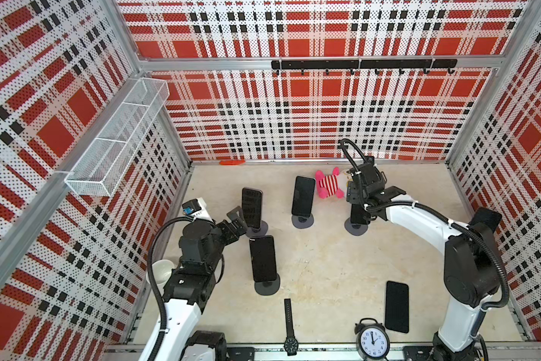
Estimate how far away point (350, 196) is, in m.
0.85
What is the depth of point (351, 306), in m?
0.85
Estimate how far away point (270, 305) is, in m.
0.85
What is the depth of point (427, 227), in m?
0.56
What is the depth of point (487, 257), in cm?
52.7
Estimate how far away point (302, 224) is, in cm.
103.0
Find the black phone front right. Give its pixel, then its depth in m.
(396, 318), 0.817 m
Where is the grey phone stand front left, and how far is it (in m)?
(262, 287), 0.883 m
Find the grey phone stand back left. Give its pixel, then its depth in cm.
(262, 231), 101.3 cm
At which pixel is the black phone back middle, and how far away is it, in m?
(302, 203), 0.964 m
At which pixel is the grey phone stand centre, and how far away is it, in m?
(356, 229), 1.018 m
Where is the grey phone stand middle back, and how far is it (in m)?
(299, 221), 1.038 m
